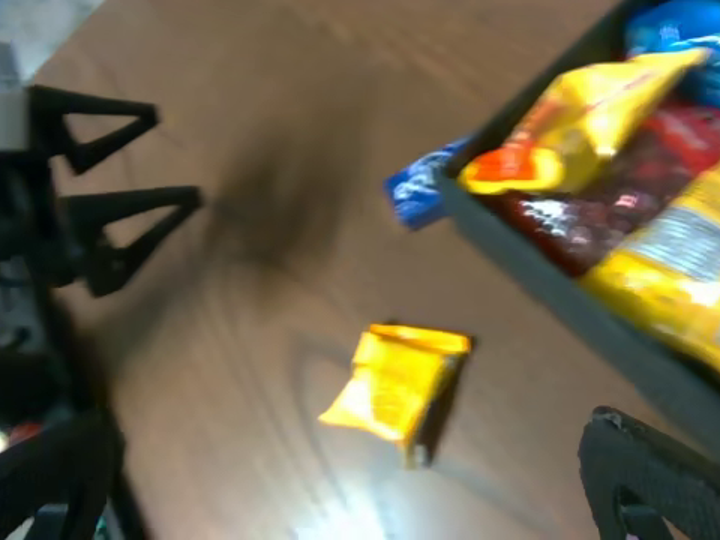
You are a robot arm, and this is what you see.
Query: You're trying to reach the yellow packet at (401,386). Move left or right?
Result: right
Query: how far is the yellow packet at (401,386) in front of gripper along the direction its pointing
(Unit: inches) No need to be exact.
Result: ~6 inches
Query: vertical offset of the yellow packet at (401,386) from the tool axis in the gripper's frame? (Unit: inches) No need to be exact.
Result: down by 4 inches
